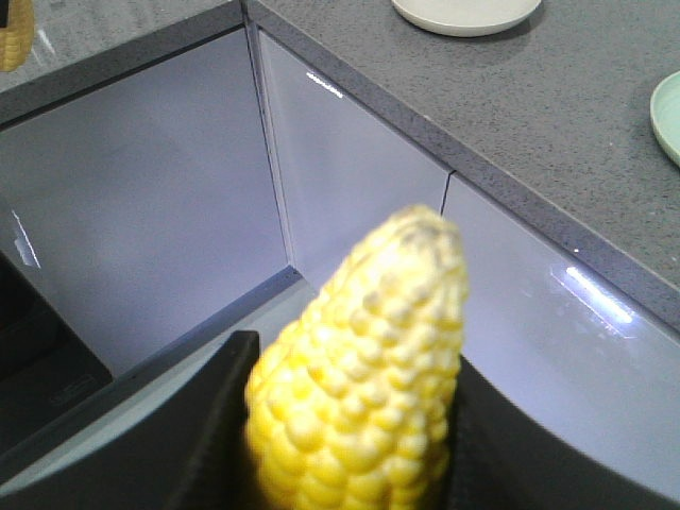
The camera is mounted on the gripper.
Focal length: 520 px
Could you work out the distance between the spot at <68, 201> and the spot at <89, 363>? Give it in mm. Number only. 515
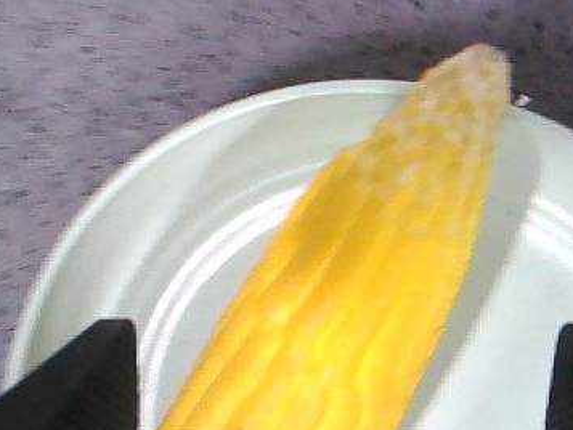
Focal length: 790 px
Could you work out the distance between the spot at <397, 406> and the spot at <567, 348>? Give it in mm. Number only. 62
